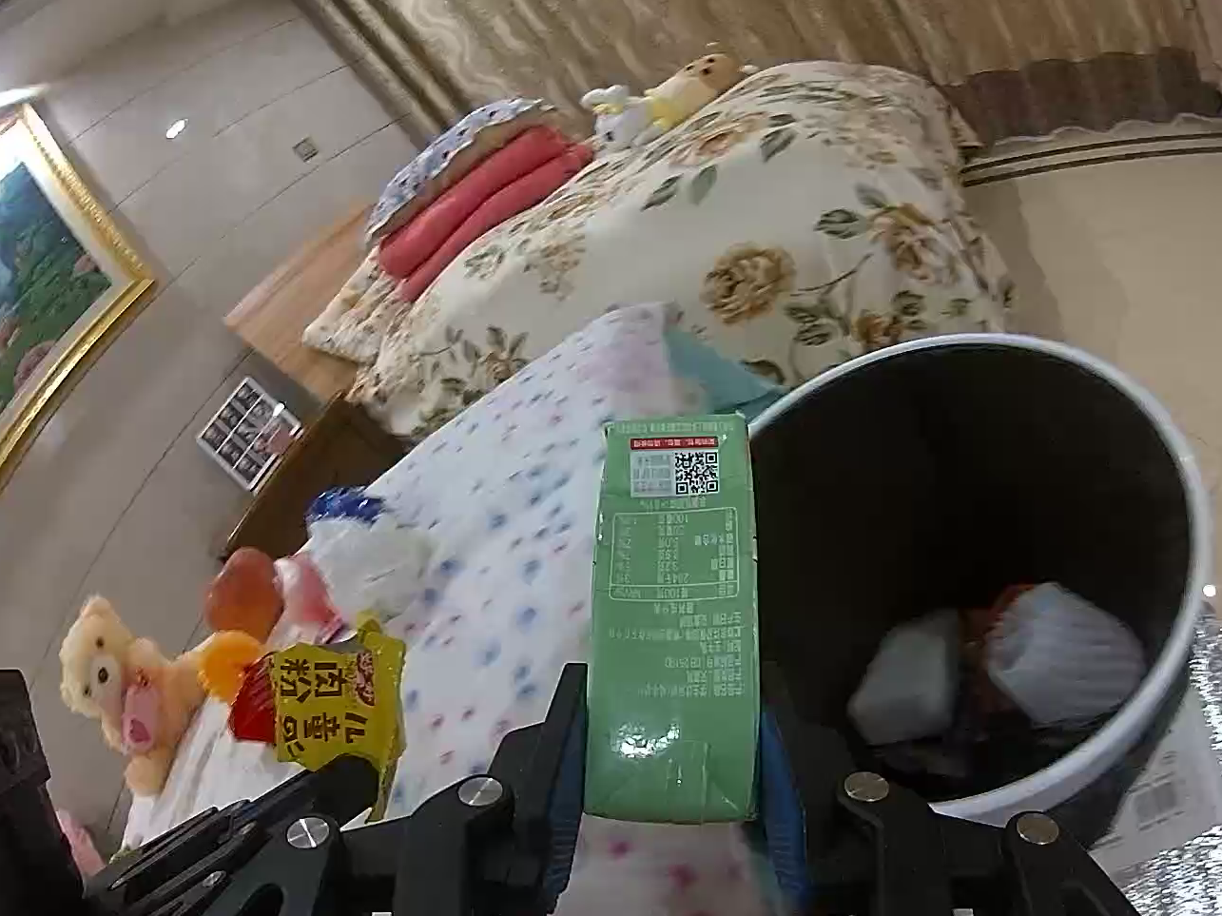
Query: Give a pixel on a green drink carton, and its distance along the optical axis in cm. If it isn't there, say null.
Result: (x=673, y=618), 10.9 centimeters
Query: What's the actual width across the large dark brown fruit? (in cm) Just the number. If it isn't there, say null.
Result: null
